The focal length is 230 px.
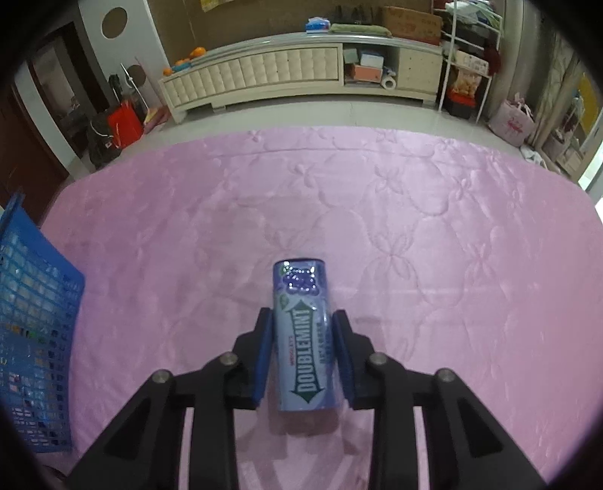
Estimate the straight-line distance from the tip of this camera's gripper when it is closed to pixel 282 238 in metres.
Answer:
0.058

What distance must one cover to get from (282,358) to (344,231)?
0.093 metres

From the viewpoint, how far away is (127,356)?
0.125 meters

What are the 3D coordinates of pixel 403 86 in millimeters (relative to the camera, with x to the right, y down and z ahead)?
(552, -922, 919)

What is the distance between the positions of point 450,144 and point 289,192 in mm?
186

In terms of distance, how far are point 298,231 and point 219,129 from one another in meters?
1.158

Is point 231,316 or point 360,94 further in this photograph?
point 360,94

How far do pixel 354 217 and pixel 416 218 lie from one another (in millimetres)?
47

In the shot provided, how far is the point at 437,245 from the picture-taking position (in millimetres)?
142

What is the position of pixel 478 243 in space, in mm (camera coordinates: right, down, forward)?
(135, -9, 138)

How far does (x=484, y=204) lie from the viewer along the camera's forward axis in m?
0.154

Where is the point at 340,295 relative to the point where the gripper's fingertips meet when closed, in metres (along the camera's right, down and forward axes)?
(0.022, -0.013, 0.006)

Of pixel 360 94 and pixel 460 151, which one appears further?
pixel 360 94

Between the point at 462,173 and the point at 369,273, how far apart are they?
0.147m

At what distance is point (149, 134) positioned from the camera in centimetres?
121.4

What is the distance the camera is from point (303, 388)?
0.094 metres

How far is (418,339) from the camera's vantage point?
0.116 m

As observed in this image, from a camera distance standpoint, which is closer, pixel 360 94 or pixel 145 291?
pixel 145 291

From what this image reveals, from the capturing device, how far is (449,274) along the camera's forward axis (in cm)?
13.2

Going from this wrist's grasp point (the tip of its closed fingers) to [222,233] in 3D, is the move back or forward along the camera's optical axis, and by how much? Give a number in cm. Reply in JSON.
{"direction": "forward", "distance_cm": 3.7}

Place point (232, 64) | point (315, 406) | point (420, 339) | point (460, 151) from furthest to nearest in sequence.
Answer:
point (232, 64) > point (460, 151) > point (420, 339) > point (315, 406)

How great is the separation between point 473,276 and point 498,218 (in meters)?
0.074

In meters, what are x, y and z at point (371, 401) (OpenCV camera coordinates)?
(0.023, 0.048, 0.063)

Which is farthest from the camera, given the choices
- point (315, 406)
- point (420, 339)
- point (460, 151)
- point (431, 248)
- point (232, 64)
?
point (232, 64)

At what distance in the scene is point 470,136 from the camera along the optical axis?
2.735 ft

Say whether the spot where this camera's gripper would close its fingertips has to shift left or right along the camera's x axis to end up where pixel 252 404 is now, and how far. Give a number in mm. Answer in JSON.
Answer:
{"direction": "left", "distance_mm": 18}

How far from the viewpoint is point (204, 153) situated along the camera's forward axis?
224 mm
